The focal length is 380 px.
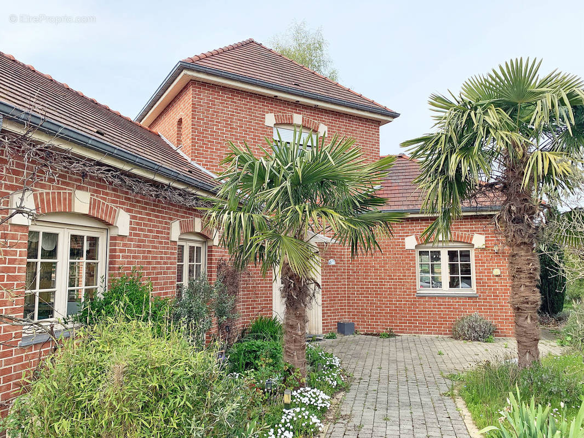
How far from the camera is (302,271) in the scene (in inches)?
197

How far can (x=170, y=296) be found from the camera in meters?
6.91

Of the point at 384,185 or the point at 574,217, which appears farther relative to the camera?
the point at 384,185

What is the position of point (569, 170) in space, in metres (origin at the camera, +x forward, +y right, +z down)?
(5.34, 3.88, -0.68)

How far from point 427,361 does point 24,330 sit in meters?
7.38

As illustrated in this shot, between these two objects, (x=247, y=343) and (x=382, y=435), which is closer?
(x=382, y=435)

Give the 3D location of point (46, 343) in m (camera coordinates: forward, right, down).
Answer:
(4.59, -2.95, 1.50)

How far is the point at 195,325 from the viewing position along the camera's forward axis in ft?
20.3

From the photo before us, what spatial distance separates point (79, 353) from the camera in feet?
10.7

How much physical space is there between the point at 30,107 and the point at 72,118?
244 cm

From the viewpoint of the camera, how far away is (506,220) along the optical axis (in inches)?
239

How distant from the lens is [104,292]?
5062 millimetres

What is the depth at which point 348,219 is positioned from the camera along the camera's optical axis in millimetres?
5461

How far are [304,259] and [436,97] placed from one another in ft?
12.6

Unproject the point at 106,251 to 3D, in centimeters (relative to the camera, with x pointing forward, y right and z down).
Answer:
(580, -282, 49)

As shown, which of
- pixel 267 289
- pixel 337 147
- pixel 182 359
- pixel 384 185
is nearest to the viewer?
pixel 182 359

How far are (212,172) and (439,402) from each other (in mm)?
6827

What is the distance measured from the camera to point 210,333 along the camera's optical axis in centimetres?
789

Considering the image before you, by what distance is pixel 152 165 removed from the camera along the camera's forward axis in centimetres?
578

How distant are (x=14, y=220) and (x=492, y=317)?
37.1ft

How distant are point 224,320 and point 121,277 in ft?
8.60

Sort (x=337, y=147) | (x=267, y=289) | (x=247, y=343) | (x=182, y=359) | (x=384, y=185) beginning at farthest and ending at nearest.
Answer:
(x=384, y=185) > (x=267, y=289) > (x=247, y=343) > (x=337, y=147) > (x=182, y=359)

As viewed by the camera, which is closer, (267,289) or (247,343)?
(247,343)
